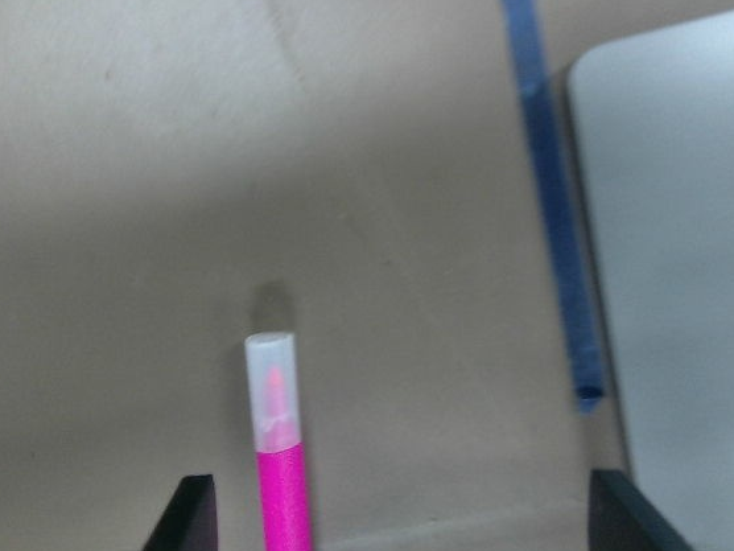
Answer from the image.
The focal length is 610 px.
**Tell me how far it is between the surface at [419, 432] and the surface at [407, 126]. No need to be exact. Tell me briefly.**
roughly 101 mm

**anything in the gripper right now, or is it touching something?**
The gripper doesn't appear to be holding anything; its two dark fingertips are apart.

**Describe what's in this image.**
A wrist-camera view of a brownish-grey surface with a bright pink, clear-capped marker, a strip of blue tape, and a flat silver-grey object with a rounded corner at the right, with two dark gripper tips at the bottom.

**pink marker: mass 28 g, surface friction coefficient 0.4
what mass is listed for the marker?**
28 g

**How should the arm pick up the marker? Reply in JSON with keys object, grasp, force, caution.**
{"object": "pink marker with clear cap", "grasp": "pinch across the narrow width of the pink barrel", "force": "light to moderate", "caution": "avoid pulling on the cap, it may come off"}

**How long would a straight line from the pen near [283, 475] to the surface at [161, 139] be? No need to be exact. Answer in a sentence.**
That's roughly 116 mm.

